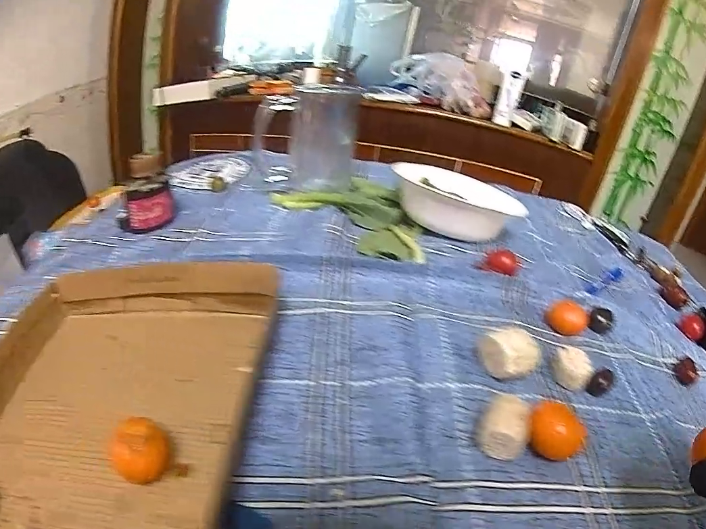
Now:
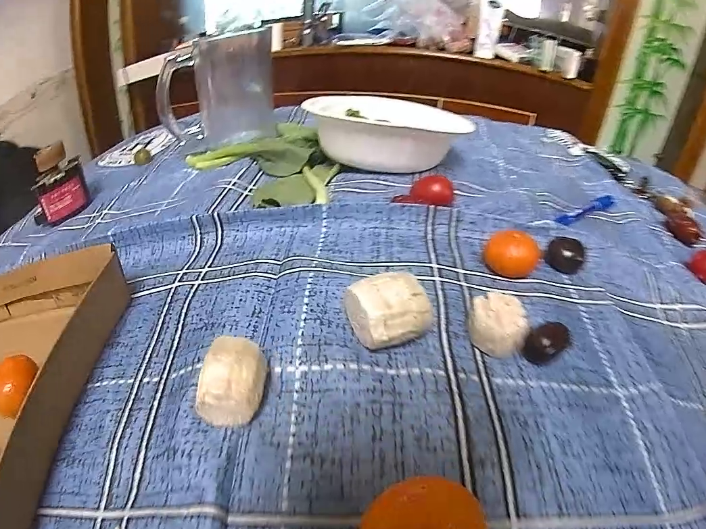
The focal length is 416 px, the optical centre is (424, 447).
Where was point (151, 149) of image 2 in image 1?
[223, 178]
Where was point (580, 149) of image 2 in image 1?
[589, 222]
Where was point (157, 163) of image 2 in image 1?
[234, 193]
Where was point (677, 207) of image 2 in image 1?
[669, 276]
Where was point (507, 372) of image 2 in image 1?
[578, 400]
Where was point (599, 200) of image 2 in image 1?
[611, 272]
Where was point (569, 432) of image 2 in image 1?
[619, 438]
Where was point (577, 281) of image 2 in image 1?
[607, 339]
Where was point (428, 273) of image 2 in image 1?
hidden
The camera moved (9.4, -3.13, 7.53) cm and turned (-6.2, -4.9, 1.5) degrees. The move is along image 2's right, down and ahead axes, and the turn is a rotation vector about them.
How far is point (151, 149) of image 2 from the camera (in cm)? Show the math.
Match in image 1: (223, 178)
Lens distortion: too large to triangulate
Estimated depth ≈ 33.7 cm
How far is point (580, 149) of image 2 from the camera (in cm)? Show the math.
Match in image 1: (589, 222)
Lens distortion: too large to triangulate
Estimated depth ≈ 41.6 cm
